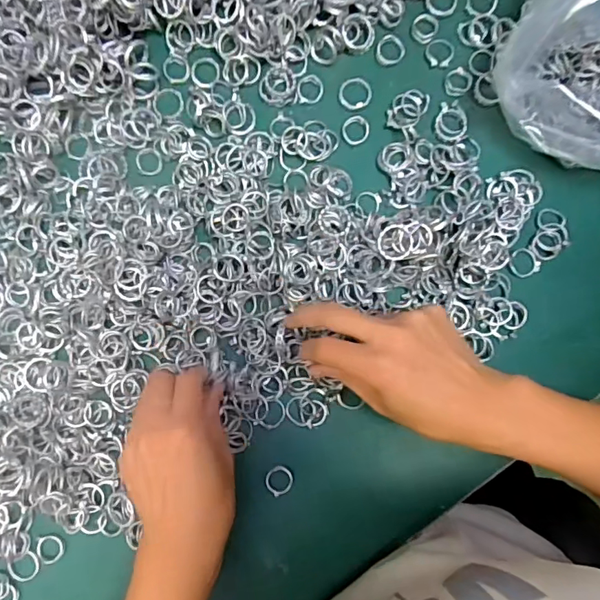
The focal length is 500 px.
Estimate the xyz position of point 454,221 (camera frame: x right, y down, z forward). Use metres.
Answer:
(0.108, -0.051, 0.383)

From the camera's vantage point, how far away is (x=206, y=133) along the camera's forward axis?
397 millimetres

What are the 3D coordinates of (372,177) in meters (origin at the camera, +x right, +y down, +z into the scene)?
(0.052, -0.088, 0.403)

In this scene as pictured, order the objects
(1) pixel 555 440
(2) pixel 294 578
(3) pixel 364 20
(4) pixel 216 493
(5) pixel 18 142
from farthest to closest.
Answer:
1. (3) pixel 364 20
2. (5) pixel 18 142
3. (2) pixel 294 578
4. (1) pixel 555 440
5. (4) pixel 216 493

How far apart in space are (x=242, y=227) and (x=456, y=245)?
0.15m

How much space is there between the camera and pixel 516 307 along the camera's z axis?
1.264 ft

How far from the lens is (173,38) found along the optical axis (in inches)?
16.01

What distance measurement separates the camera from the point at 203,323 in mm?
358

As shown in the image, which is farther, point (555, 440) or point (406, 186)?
point (406, 186)

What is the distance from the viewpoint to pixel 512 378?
302 millimetres

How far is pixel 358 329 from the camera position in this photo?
0.975ft

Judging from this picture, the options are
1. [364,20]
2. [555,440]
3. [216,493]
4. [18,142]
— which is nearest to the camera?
[216,493]

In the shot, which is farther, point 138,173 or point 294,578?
point 138,173

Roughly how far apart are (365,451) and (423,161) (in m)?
0.22

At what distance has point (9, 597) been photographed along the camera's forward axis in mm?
318

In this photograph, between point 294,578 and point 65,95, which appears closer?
point 294,578

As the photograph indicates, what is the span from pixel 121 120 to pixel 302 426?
0.866 ft

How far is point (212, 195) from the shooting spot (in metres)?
0.38

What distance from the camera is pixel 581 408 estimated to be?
31.2cm

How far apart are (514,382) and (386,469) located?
4.56 inches

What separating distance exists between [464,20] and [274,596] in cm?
45.5

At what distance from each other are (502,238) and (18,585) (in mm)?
440

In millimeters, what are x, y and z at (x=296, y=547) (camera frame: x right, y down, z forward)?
(-3, 184, 346)
